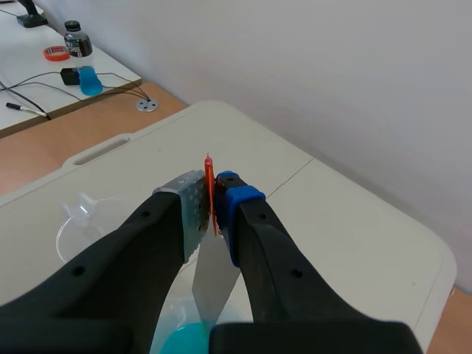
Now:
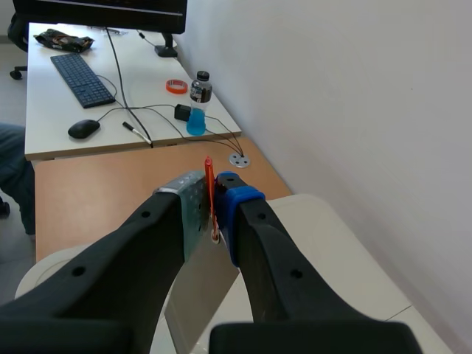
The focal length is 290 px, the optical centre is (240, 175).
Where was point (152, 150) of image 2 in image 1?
[50, 121]
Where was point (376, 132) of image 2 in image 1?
[251, 24]
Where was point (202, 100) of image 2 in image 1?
[83, 54]
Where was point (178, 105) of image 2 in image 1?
[64, 70]
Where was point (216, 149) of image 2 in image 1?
[120, 101]
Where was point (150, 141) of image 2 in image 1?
[45, 113]
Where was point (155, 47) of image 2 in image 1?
[18, 18]
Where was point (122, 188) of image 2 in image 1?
[30, 166]
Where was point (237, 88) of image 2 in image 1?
[120, 35]
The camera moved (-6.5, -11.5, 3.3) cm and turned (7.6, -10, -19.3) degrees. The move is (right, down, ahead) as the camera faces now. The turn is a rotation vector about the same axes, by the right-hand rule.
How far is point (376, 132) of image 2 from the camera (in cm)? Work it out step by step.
Match in image 1: (251, 24)
Lens distortion: small
Without the rotation = (251, 24) rotated by (-7.6, 10, 19.3) degrees = (342, 85)
Parallax in y = 85 - 132 = -47 px
Pixels from centre = 85 - 175 = -90 px
Depth = (focal length * move down - pixels from centre * move ahead) / parallax = (290 * (-11.5) - (-90) * 3.3) / (-47) = (-3335 - (-297)) / (-47) = -3038 / (-47) = 64.6 cm
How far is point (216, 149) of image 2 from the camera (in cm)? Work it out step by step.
Match in image 1: (120, 101)
Lens distortion: small
Without the rotation = (120, 101) rotated by (-7.6, 10, 19.3) degrees = (200, 118)
Parallax in y = 118 - 149 = -31 px
Pixels from centre = 118 - 175 = -57 px
Depth = (focal length * move down - pixels from centre * move ahead) / parallax = (290 * (-11.5) - (-57) * 3.3) / (-31) = (-3335 - (-188.1)) / (-31) = -3146.9 / (-31) = 101.5 cm
